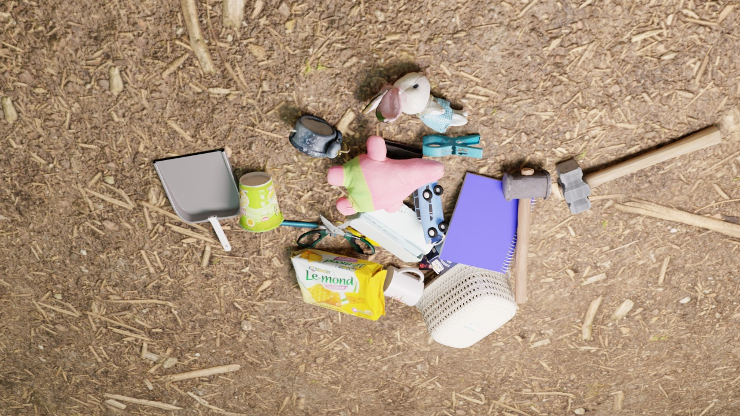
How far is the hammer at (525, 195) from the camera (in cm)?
117.6
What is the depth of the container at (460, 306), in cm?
131.7
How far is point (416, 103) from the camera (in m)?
0.956
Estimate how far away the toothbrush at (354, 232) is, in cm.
126.6
